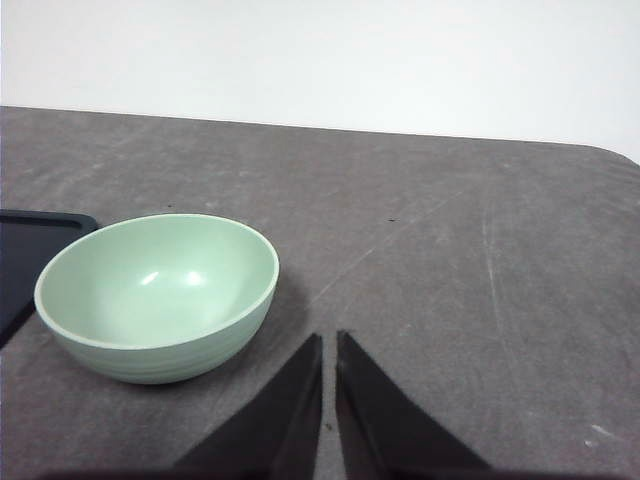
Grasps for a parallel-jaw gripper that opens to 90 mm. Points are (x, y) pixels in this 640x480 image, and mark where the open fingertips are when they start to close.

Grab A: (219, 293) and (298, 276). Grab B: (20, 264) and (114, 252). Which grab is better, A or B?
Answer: A

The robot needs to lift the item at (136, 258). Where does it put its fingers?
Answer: [[7, 339], [121, 313]]

